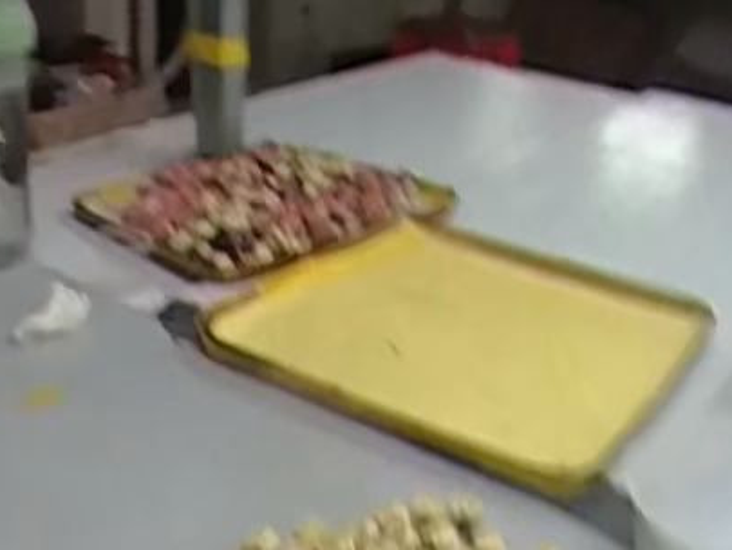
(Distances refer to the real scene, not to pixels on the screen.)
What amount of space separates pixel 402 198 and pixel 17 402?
0.372 metres

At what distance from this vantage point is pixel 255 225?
28.19 inches

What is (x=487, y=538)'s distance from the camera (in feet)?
1.445

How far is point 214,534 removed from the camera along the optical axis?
0.435 m

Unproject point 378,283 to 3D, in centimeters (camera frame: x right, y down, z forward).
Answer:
(0.8, 0.5, 66.3)

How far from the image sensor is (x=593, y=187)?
3.884 ft

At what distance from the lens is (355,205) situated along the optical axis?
806 mm

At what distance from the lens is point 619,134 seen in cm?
123.1

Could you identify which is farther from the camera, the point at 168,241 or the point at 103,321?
the point at 168,241

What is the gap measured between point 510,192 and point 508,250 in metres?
0.454

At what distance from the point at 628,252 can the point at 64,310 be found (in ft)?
2.376

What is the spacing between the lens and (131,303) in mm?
657

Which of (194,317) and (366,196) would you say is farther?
(366,196)

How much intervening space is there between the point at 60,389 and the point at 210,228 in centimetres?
20.9

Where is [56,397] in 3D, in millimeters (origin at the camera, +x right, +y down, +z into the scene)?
(-161, 64, 532)

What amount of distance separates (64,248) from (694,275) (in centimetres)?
69.9

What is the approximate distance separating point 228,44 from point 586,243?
1.603 feet

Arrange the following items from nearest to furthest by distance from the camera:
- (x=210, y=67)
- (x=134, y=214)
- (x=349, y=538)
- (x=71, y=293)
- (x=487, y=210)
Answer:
(x=349, y=538)
(x=71, y=293)
(x=134, y=214)
(x=210, y=67)
(x=487, y=210)

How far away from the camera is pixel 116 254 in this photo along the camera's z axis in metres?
0.693

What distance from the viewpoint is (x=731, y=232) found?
1.131 meters

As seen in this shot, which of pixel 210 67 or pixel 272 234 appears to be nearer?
pixel 272 234

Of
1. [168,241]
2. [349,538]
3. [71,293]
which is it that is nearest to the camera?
[349,538]

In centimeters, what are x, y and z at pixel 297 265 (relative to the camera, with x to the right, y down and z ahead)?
(-4.5, -0.7, 67.4)
